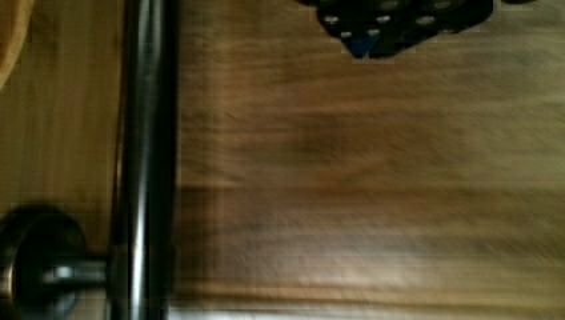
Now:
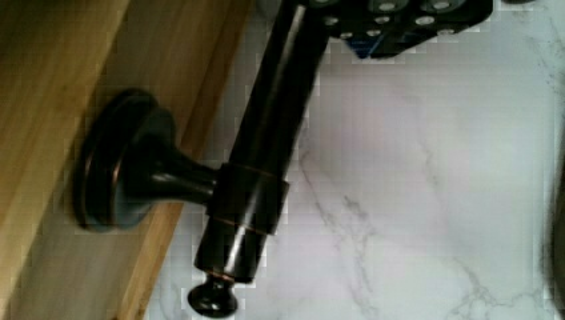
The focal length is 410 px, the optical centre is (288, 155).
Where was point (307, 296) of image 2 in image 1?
out of view
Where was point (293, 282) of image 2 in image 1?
out of view
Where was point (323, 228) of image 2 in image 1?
out of view
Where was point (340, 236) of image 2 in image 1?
out of view
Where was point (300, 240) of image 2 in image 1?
out of view
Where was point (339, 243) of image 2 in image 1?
out of view
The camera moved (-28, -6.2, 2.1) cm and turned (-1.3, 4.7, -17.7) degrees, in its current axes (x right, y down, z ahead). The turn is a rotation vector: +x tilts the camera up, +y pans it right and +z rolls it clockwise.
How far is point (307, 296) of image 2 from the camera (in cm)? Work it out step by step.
In image 1: out of view, so can't triangulate
Depth ~ 25.6 cm
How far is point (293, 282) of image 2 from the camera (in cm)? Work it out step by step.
In image 1: out of view, so can't triangulate
Depth ~ 25.8 cm
